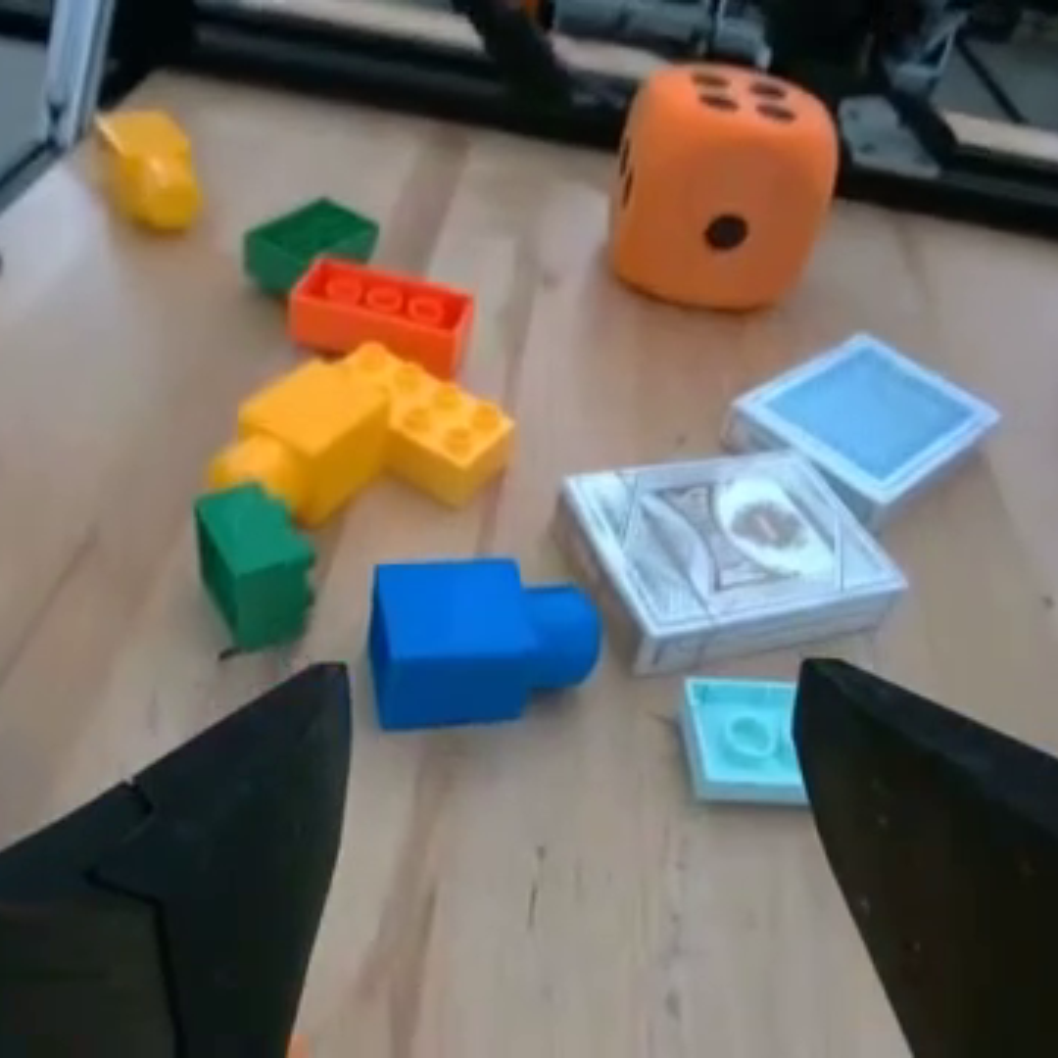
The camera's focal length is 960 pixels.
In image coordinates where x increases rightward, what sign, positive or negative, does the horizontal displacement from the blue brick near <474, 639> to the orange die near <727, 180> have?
Positive.

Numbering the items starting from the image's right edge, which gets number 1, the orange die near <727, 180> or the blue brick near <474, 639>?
The orange die.

